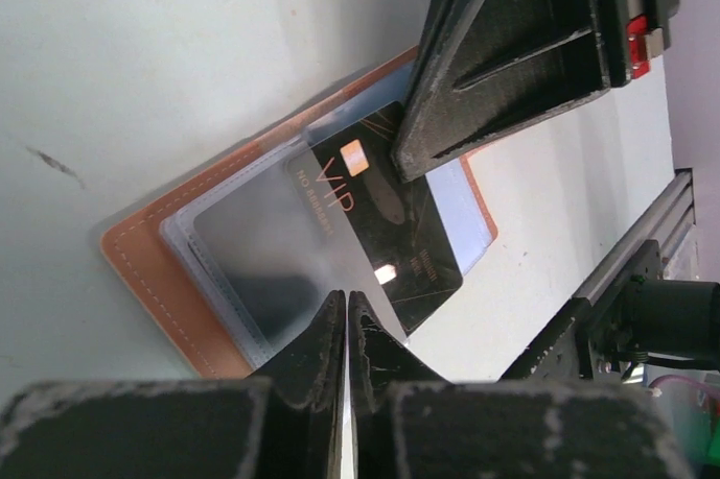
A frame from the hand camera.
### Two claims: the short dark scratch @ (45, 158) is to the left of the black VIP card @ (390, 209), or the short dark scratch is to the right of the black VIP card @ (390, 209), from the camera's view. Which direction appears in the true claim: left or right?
Left

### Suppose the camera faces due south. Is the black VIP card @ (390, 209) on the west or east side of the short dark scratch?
West

